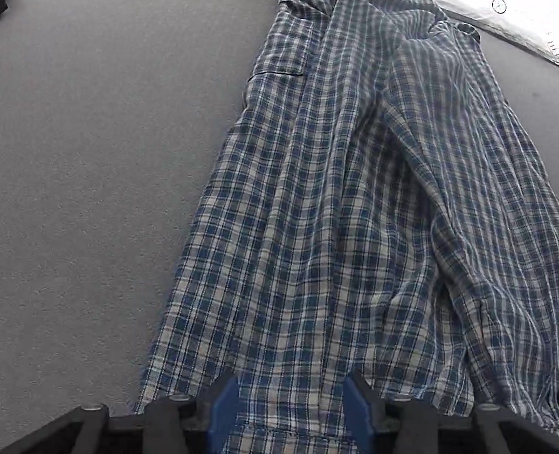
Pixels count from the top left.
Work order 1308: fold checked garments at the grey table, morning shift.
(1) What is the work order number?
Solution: Work order 1308
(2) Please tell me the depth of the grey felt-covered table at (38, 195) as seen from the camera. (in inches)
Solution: 8.2 in
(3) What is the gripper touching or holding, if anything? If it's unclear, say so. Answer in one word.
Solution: Unclear
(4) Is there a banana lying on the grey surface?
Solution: No, there is no banana on the grey surface.
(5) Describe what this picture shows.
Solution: A dark blue and white checked piece of cloth or clothing lies loosely folded on a grey surface, with dark gripper fingers with blue tips at the bottom edge and part of a white object at the top right.
